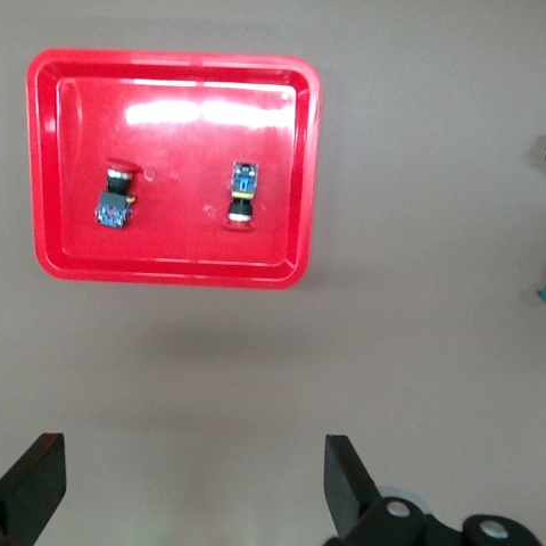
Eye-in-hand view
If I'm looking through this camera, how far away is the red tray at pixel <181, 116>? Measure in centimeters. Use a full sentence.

The red tray at pixel <181, 116> appears at a camera distance of 52.4 cm.

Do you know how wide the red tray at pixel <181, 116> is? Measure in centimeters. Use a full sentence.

Measured across, the red tray at pixel <181, 116> comes to 33.2 cm.

